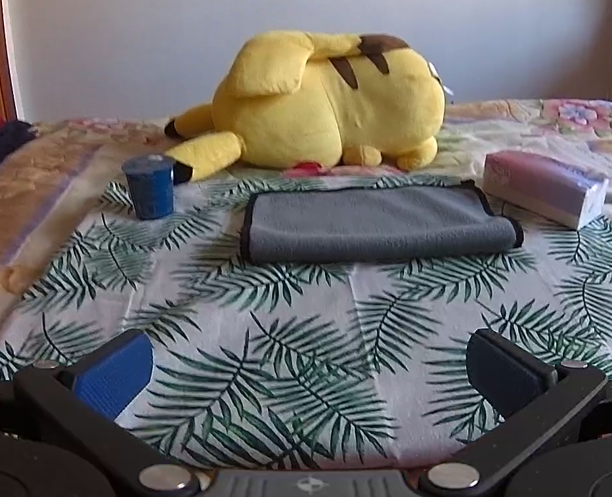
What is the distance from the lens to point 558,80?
1702 millimetres

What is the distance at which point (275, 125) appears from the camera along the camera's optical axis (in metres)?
0.728

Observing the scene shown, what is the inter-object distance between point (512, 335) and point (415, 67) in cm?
52.6

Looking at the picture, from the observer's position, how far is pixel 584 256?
480 millimetres

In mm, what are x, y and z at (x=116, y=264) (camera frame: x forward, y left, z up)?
(487, 199, -18)

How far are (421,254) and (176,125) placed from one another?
0.609 m

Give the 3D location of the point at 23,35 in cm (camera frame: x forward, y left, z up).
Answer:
(157.8, 113.6, 83.0)

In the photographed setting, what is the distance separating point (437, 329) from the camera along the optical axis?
0.387m

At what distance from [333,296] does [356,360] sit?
87 mm

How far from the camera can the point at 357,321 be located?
40.0 centimetres

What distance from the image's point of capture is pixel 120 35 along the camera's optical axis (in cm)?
161.2

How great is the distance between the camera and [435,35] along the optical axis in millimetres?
1640

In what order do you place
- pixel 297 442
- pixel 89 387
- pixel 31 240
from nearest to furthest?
1. pixel 89 387
2. pixel 297 442
3. pixel 31 240

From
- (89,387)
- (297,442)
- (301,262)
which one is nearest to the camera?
(89,387)

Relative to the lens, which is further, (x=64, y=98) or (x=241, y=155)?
(x=64, y=98)

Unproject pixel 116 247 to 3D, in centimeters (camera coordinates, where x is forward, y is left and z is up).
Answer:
(52.3, 21.3, -0.1)

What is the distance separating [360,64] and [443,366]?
562 mm

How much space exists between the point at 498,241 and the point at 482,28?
1471 millimetres

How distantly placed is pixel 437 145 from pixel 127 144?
1.931ft

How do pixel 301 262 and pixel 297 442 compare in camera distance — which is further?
pixel 301 262

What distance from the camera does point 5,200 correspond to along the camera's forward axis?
61.3 cm

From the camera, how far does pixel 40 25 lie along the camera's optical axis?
1.563 m

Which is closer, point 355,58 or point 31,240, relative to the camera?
point 31,240
